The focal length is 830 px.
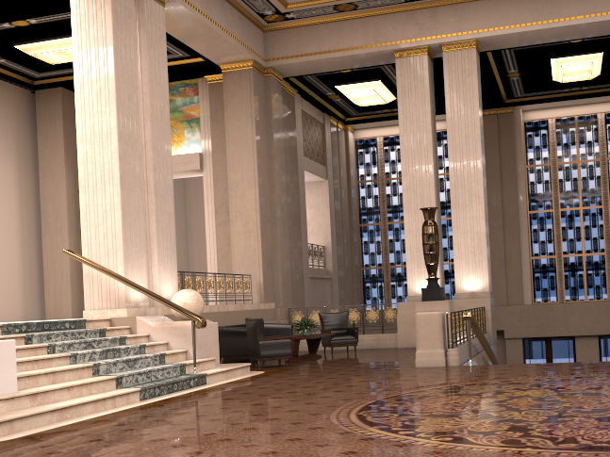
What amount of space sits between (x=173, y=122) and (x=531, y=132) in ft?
35.0

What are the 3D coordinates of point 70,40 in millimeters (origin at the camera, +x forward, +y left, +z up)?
(16753, 4579, 3663)

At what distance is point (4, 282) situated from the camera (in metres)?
18.6

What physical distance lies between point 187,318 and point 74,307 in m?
7.90

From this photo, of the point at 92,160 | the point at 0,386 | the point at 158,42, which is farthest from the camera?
the point at 158,42

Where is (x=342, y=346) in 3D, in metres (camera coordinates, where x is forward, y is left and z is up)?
(16.50, -0.76, -2.36)

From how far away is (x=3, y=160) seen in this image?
747 inches

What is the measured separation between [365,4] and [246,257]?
232 inches

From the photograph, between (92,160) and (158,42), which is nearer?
(92,160)

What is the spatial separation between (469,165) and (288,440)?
12191mm

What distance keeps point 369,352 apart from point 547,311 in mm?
8540

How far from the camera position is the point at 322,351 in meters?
17.4

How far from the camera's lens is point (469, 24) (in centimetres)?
1746

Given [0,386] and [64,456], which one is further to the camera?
[0,386]

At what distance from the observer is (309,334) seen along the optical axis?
15.1 m

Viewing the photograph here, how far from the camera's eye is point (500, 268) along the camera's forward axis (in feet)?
77.4

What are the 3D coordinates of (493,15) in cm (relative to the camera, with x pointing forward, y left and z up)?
(1732, -389, 437)

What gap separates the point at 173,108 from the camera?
1970 cm

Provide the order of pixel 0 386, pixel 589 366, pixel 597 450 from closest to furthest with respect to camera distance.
pixel 597 450
pixel 0 386
pixel 589 366

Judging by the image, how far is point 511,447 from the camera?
5.38m

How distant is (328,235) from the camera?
2322 centimetres

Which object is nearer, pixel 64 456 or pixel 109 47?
pixel 64 456

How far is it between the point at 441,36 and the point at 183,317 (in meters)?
8.83
